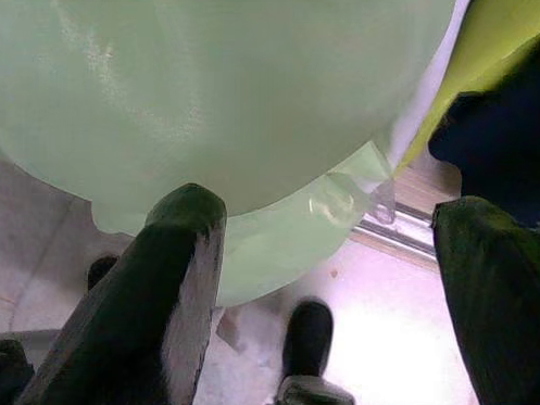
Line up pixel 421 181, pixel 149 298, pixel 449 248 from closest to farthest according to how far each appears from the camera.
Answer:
1. pixel 149 298
2. pixel 449 248
3. pixel 421 181

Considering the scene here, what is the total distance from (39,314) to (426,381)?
59.2 centimetres

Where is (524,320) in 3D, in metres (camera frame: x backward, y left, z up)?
(-0.063, -0.038, -0.017)

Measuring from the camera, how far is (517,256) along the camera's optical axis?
0.224 feet

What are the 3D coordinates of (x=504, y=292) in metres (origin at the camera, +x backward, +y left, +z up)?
(-0.068, -0.037, -0.014)

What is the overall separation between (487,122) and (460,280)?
306 mm

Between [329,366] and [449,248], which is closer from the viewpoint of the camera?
[449,248]

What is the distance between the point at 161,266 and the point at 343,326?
631 mm

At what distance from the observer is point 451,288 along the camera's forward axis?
0.299 feet

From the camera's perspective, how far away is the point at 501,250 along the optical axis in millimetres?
71

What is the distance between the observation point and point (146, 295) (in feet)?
0.20

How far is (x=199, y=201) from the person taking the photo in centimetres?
9.0

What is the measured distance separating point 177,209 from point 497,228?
0.06m

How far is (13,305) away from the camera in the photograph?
0.69 m

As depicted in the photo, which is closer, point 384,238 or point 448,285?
point 448,285

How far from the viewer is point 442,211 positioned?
0.330 ft

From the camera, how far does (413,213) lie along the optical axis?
0.56 meters

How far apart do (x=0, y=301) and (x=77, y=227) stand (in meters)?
0.16

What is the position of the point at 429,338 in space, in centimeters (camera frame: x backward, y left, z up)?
(-65.0, -23.8, -20.2)

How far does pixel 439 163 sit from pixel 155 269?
1.535 ft

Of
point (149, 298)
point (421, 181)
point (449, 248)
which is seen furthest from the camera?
point (421, 181)

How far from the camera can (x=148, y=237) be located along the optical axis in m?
0.07

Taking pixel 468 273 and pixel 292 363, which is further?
pixel 292 363
